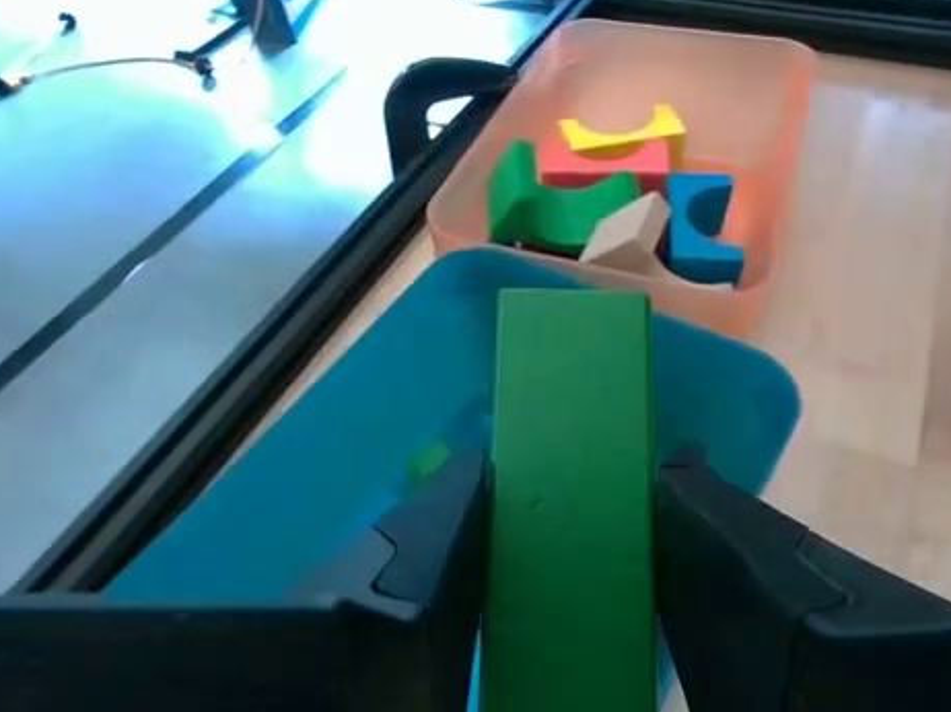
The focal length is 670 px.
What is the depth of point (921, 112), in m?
0.38
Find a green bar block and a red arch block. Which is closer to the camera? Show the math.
Green bar block: at (569, 663), depth ≈ 8.6 cm
Red arch block: at (569, 169), depth ≈ 31.9 cm
Depths: 8.6 < 31.9
Closer to the camera: green bar block
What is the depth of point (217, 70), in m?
2.32
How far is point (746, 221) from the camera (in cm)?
32.9
